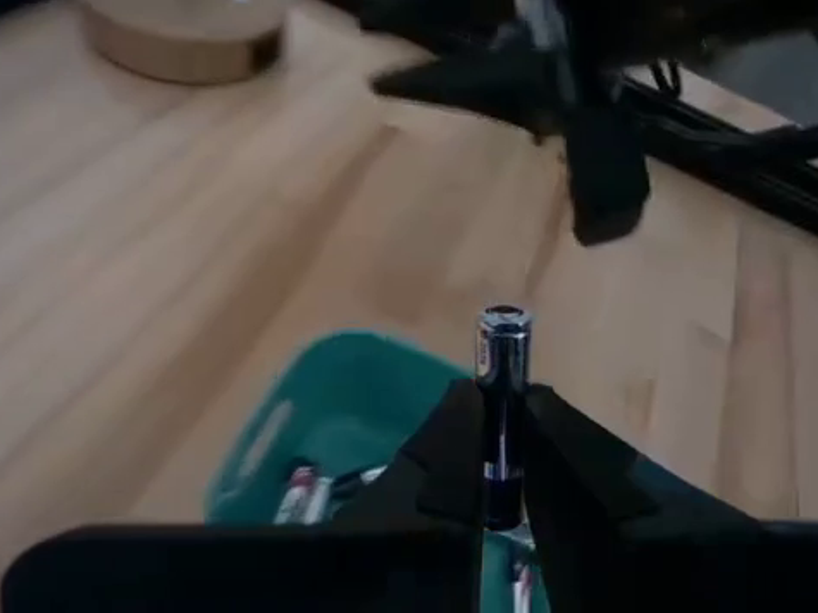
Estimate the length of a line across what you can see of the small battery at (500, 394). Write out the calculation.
True span ≈ 4.0 cm
Edge pixels: (493, 529), (505, 306)
Apparent span = √((505 - 493)² + (529 - 306)²) = 223 px
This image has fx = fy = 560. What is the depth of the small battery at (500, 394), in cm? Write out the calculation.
Depth = focal length · true span / apparent span = 560 · 4.0 / 223 = 10.0 cm
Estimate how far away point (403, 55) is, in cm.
45.9
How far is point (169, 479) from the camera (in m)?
0.232
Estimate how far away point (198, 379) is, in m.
0.259
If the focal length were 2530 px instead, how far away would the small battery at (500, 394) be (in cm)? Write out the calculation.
Depth = focal length · true span / apparent span = 2530 · 4.0 / 223 = 45.4 cm
